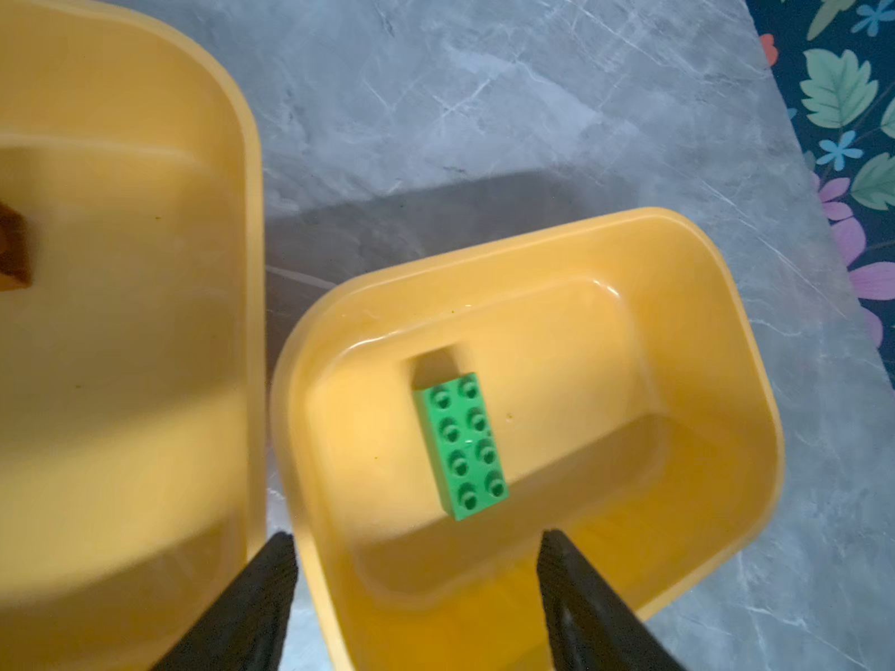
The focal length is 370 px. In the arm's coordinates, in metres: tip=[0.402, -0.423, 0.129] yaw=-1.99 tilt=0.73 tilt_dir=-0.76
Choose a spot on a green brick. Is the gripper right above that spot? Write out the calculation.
Green brick: at (463, 453)
Where the gripper would land: (360, 491)
Offset right in the picture ≈ 0.048 m
Offset up in the picture ≈ 0.018 m
Picture right, in the arm's axes = (cos(yaw), sin(yaw)) = (cos(-1.99), sin(-1.99)) = (-0.407, -0.913)
Picture up, in the arm's axes = (-sin(yaw), cos(yaw)) = (0.913, -0.407)
Move = offset right × picture right + offset up × picture up = 0.048 × (-0.407, -0.913) + 0.018 × (0.913, -0.407) = (-0.003, -0.051) m
New position = tip + move = (0.402, -0.423) + (-0.003, -0.051) = (0.399, -0.474) m
Length of the move = √((-0.003)² + (-0.051)²) = 0.051 m
Lined up (within 0.02 m)? 0.051 ≥ 0.02, so no
